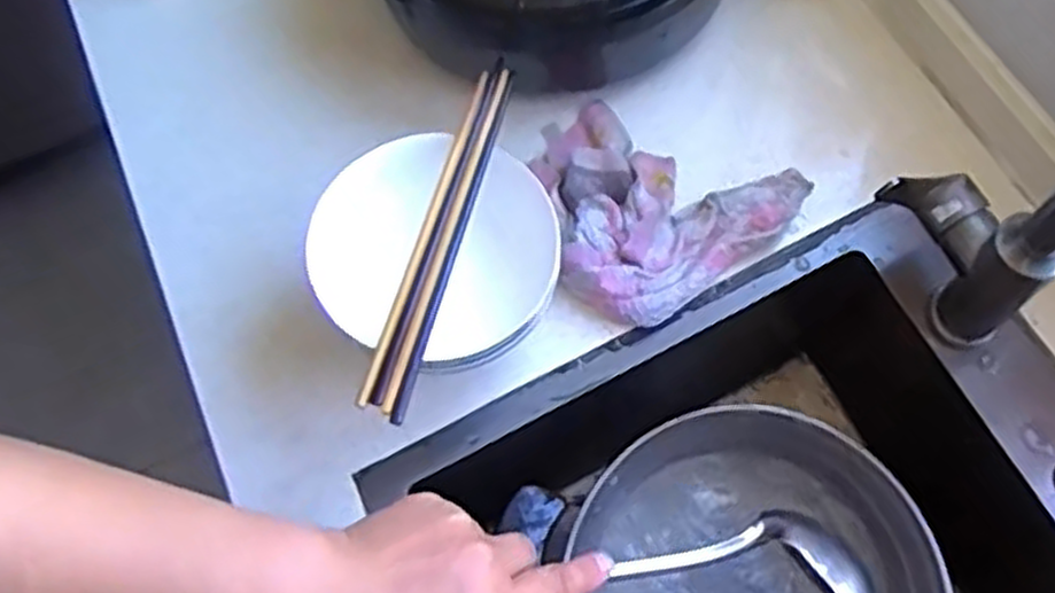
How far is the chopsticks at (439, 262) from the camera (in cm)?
52.3
